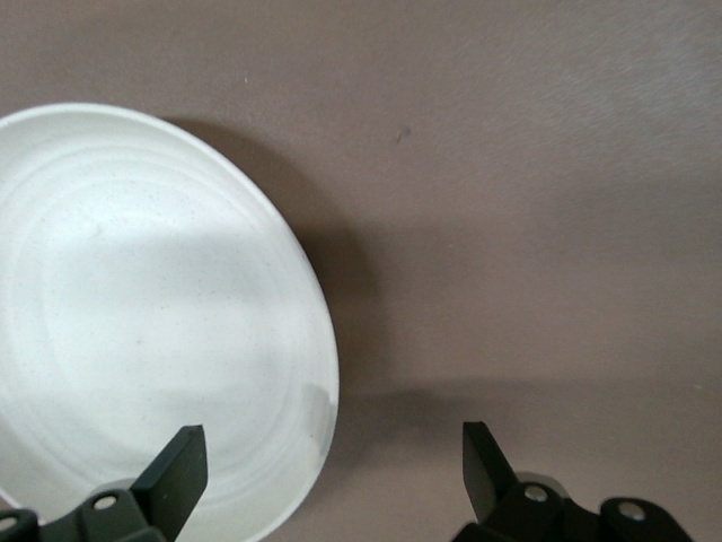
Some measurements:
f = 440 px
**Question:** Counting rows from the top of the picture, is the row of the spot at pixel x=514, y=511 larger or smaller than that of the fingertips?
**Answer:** larger

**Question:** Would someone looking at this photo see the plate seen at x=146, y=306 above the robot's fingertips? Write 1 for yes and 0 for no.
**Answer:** 1

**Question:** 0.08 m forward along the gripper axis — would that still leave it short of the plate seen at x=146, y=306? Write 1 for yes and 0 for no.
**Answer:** 0

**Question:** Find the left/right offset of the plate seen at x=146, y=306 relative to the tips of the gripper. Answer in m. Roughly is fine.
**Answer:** left: 0.09

